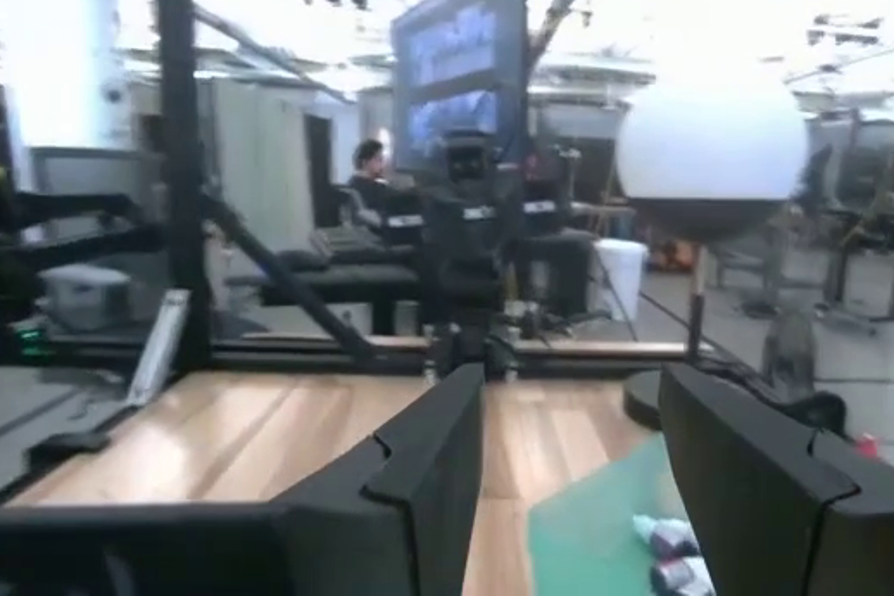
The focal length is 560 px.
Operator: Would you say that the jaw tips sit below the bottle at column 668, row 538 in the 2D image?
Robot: No.
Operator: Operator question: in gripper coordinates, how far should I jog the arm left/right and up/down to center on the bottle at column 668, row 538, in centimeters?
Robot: Move the gripper 9.6 centimetres right and 25.3 centimetres down.
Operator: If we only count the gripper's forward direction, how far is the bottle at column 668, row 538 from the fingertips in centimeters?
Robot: Approximately 21.7 centimetres.
